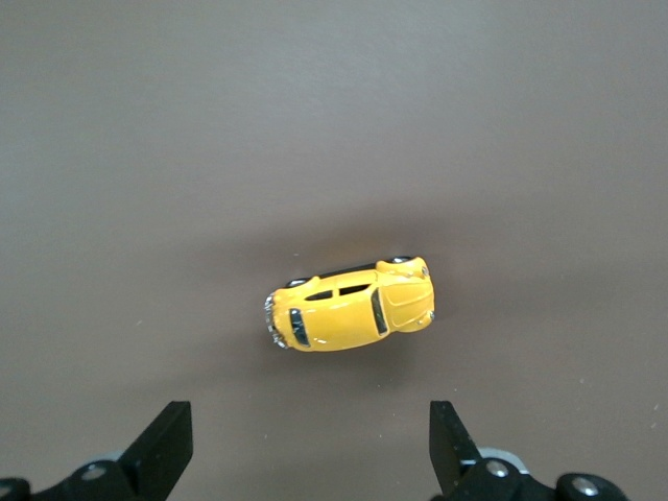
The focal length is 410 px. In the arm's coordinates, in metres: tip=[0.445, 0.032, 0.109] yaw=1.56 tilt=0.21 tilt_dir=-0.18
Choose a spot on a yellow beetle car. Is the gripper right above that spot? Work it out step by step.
Yellow beetle car: pixel (344, 308)
Spot straight below the gripper: (324, 321)
Error right in the image ≈ 0.013 m
Error up in the image ≈ 0.008 m
Image right, in the arm's axes = (cos(yaw), sin(yaw)) = (cos(1.56), sin(1.56)) = (0.011, 1.000)
Image up, in the arm's axes = (-sin(yaw), cos(yaw)) = (-1.000, 0.011)
Move = error right · image right + error up · image up = 0.013 · (0.011, 1.000) + 0.008 · (-1.000, 0.011) = (-0.008, 0.013) m
Goal = tip + move = (0.445, 0.032) + (-0.008, 0.013) = (0.437, 0.045) m
Distance to move = √((-0.008)² + 0.013²) = 0.015 m
Lined up (within 0.02 m)? 0.015 < 0.02, so yes
